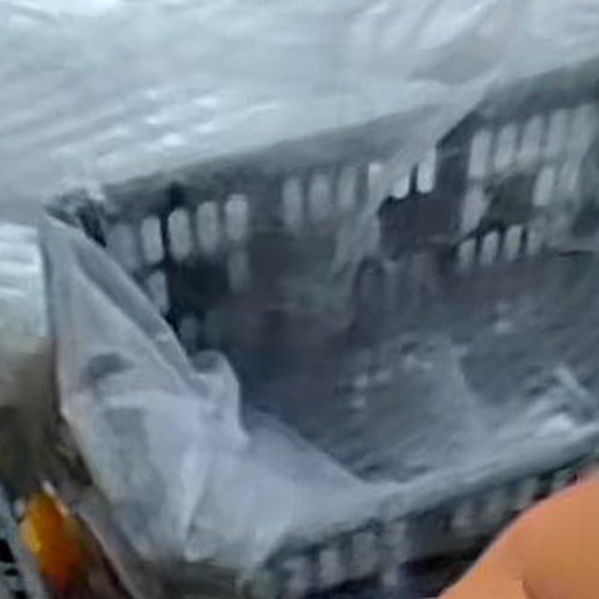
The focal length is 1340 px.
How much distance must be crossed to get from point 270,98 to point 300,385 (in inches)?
9.74

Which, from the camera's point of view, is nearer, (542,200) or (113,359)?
(113,359)

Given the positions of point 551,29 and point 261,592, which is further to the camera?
point 551,29

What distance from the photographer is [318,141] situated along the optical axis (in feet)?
3.35

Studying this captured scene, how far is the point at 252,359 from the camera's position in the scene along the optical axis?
1.12 m

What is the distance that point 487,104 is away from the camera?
1.03 m

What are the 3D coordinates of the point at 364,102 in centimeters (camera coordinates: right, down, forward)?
(4.9, -14.8, 102.3)

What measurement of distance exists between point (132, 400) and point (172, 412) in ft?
0.09

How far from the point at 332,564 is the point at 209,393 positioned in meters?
0.22

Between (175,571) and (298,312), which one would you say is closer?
(175,571)

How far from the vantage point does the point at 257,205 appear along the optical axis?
1.02m

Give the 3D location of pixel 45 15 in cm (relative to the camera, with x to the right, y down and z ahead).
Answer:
(-21.5, -24.0, 114.2)

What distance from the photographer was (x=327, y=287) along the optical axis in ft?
3.60

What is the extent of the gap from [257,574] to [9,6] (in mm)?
599

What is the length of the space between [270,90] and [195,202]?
4.73 inches

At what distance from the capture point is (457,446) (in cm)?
112.6

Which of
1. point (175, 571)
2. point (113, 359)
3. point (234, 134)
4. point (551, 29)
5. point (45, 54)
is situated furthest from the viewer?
point (551, 29)

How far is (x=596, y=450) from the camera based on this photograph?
0.82 metres

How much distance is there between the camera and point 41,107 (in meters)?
1.13

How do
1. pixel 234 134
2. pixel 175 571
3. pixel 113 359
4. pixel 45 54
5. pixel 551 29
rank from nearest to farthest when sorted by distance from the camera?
pixel 175 571, pixel 113 359, pixel 234 134, pixel 45 54, pixel 551 29

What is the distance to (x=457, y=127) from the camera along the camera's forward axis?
1.04m

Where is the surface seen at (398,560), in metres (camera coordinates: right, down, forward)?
(0.061, 0.162, 0.826)

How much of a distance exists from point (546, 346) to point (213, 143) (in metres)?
0.35
